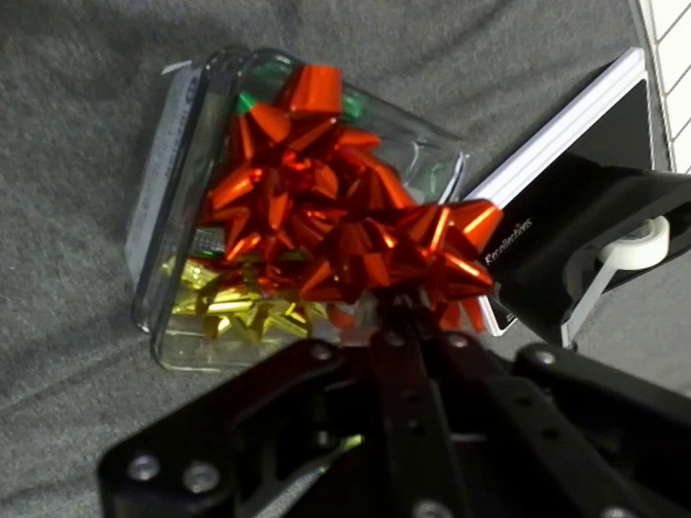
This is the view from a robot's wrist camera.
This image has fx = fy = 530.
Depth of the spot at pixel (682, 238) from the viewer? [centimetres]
39.4 centimetres
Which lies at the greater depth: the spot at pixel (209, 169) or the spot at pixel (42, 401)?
the spot at pixel (42, 401)
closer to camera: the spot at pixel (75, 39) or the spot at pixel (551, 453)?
the spot at pixel (551, 453)
